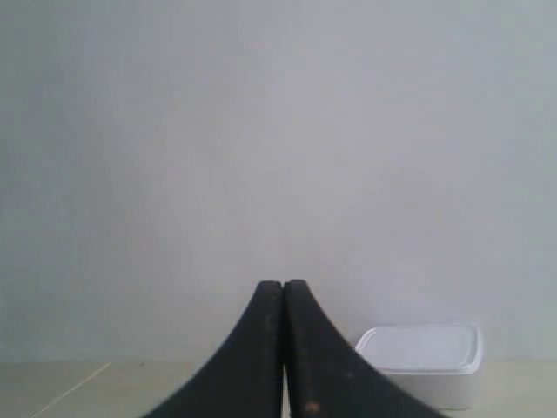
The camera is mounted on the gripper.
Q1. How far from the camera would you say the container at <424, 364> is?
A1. Looks like 58.1 centimetres.

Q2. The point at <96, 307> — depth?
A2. Its depth is about 89.7 centimetres.

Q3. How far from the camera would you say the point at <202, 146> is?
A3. It's roughly 73.6 centimetres from the lens.

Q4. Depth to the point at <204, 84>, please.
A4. It's roughly 70.4 centimetres from the lens.

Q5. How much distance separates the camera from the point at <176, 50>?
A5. The depth is 70.3 centimetres.

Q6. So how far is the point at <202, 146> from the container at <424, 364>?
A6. Somewhere around 47.5 centimetres.

